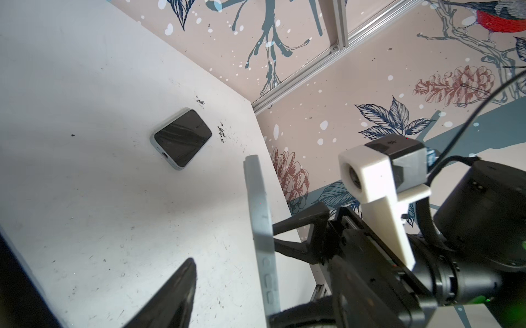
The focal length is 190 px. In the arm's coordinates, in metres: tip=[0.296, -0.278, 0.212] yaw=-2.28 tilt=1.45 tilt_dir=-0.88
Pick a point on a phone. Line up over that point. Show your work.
Phone: pixel (178, 140)
Spot straight below the gripper: (81, 324)
Error right in the picture ~ -0.015 m (as if seen from straight overhead; perspective puts the point's pixel right of the landing spot)
Error up in the picture ~ 0.248 m
Picture right, in the arm's axes = (cos(yaw), sin(yaw)) = (cos(-2.28), sin(-2.28)) = (-0.651, -0.759)
Picture up, in the arm's axes = (-sin(yaw), cos(yaw)) = (0.759, -0.651)
Move = error right * picture right + error up * picture up = -0.015 * (-0.651, -0.759) + 0.248 * (0.759, -0.651) = (0.198, -0.150) m
Target = tip + move = (0.296, -0.278) + (0.198, -0.150) = (0.494, -0.428) m
Distance to move = sqrt(0.198**2 + (-0.150)**2) = 0.248 m
Lined up already (within 0.02 m)? 0.248 >= 0.02, so no
